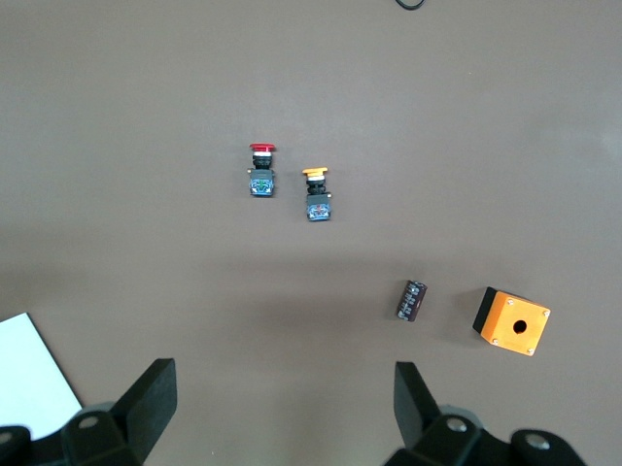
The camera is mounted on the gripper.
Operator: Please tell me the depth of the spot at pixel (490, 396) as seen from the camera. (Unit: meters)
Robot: 0.649m
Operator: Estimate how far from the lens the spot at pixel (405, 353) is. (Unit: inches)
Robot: 25.1in
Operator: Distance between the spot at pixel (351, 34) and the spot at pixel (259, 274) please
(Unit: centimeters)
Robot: 40.1cm
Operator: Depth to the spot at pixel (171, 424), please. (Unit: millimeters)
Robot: 650mm
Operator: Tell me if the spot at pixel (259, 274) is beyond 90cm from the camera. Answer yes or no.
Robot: no
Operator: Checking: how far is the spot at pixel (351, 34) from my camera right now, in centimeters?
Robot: 56.9cm
